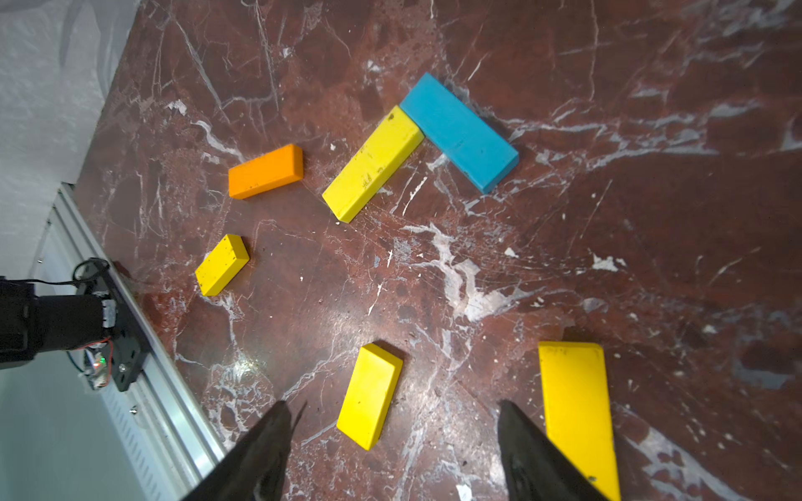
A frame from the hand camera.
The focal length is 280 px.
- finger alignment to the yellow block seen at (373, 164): 16 mm to the left, 47 mm up.
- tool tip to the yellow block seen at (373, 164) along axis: 158 mm.
